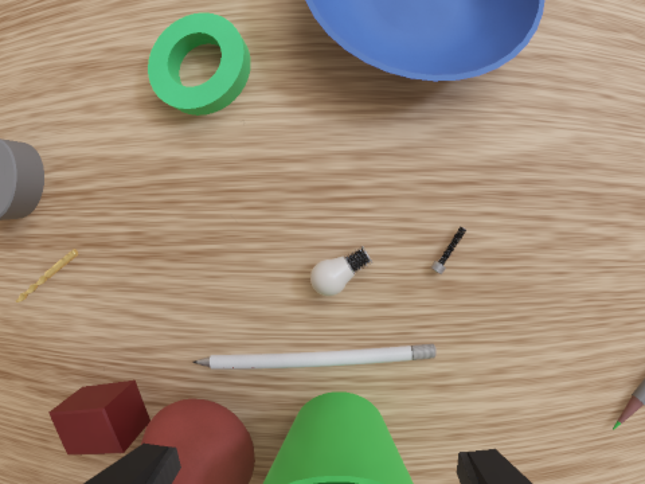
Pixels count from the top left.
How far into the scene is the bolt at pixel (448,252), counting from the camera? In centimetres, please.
Approximately 23.2 cm.
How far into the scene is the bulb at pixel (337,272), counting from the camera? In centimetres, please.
Approximately 22.3 cm.
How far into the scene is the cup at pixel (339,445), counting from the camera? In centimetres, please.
Approximately 17.2 cm.
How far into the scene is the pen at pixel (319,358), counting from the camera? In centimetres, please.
Approximately 23.8 cm.
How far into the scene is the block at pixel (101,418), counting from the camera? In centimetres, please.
Approximately 21.0 cm.
